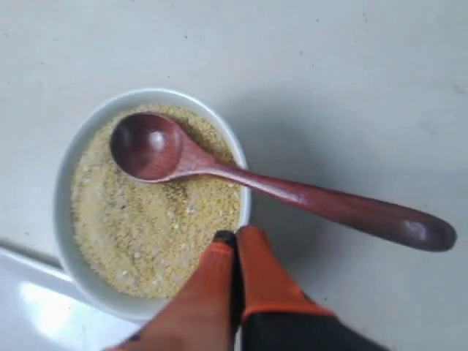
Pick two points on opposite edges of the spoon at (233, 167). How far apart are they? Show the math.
Physical size ≈ 17.0 cm
Edge pixels: (111, 138), (440, 218)
Size in the image = √((440 - 111)² + (218 - 138)²) = 339 px
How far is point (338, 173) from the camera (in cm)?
21.0
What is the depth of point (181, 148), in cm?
19.5
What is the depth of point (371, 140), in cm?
20.6
